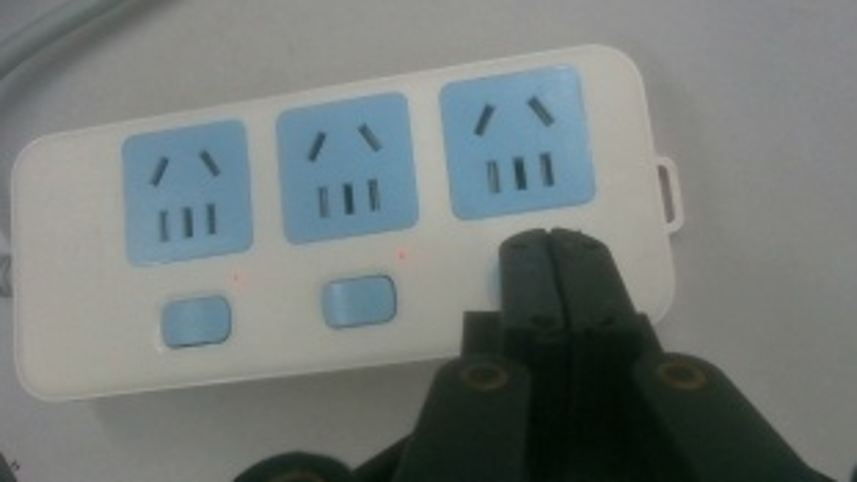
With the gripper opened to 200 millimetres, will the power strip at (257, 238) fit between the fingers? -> Yep.
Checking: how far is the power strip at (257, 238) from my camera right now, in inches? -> 5.8 inches.
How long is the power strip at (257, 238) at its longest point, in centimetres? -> 17.6 centimetres.
